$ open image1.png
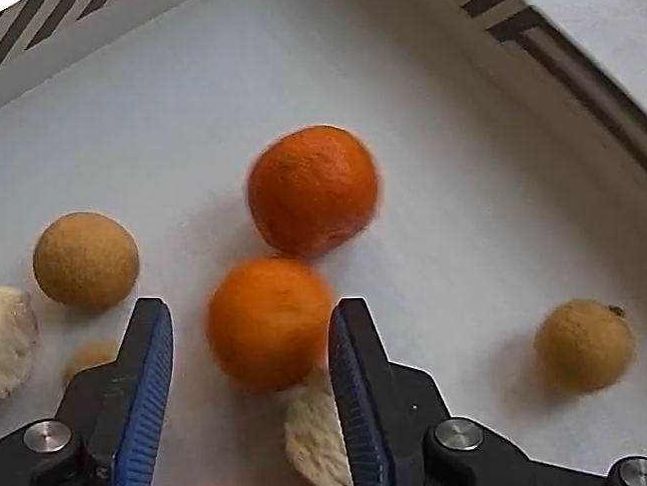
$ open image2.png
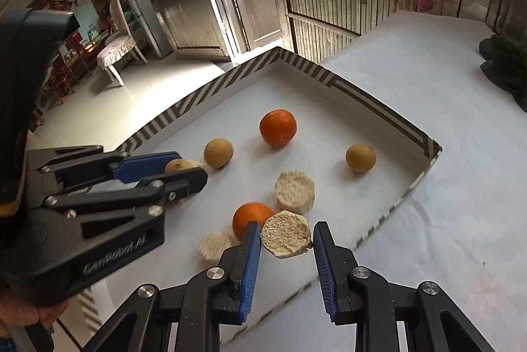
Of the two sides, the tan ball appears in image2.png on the right.
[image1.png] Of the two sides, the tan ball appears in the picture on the left.
